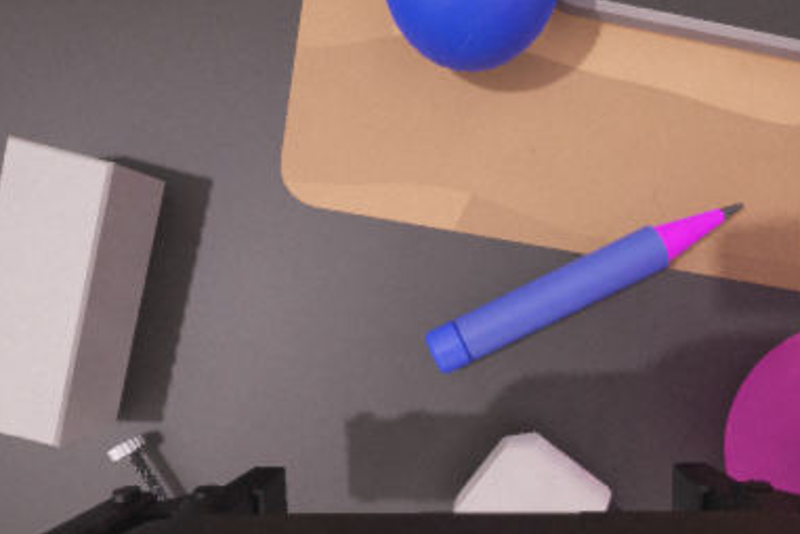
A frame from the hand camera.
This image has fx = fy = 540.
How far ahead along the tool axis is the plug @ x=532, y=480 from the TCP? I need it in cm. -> 3.1cm.
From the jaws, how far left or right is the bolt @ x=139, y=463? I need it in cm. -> 9.6cm left.
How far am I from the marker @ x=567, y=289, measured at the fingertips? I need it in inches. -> 2.4in.
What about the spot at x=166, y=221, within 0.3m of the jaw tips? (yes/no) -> Yes.
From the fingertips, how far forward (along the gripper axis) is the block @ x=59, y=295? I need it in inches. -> 0.5in.
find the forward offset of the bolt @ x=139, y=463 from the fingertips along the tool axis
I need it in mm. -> 32mm.
